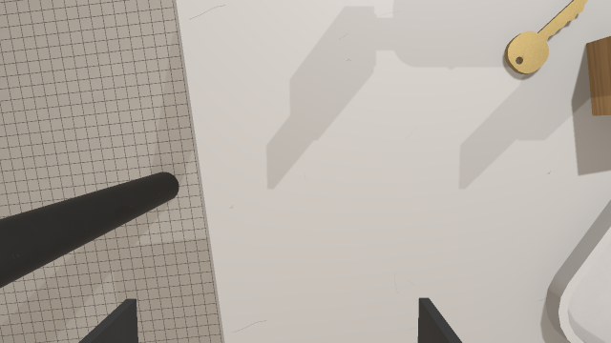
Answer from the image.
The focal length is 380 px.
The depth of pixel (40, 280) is 47.2in.
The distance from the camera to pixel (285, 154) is 8.5in.
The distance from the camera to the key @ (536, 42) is 8.1in.
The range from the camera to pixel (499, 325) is 8.9in.
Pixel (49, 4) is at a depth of 43.6in.
